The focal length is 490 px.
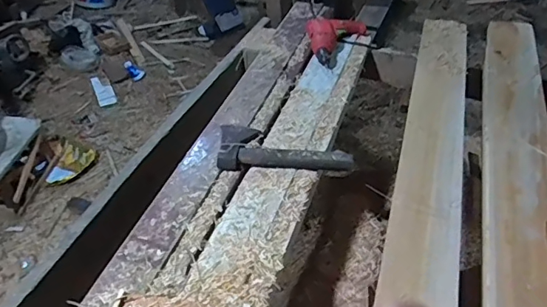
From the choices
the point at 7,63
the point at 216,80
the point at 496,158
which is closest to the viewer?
the point at 496,158

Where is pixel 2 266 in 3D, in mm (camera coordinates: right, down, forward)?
(-875, 364, 1570)

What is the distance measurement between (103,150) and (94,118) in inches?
9.91

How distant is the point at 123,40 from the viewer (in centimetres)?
263.5

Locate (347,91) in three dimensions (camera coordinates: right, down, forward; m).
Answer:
(0.180, -0.153, 1.193)

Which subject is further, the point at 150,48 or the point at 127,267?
the point at 150,48

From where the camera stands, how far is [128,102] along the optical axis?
2.25m

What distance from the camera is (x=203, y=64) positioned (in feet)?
8.01

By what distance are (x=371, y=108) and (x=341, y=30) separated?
2.324 feet

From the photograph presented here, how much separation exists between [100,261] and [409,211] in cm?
57.5

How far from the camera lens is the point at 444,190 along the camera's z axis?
0.85m

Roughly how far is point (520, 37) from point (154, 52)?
1.83 metres

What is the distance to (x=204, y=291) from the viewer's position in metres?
0.75

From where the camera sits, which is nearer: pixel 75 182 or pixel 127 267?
pixel 127 267

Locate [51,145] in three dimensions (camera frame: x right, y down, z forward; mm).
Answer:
(-893, -31, 1955)

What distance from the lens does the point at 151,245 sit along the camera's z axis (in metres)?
0.82

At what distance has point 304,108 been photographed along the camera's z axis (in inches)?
44.39

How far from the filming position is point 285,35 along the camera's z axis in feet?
4.48

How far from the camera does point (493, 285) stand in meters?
0.73

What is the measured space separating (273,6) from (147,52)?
3.464 feet

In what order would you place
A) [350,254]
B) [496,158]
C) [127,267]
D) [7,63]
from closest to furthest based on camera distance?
[127,267], [496,158], [350,254], [7,63]

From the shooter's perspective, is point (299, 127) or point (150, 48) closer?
point (299, 127)

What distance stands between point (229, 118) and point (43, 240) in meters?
0.95
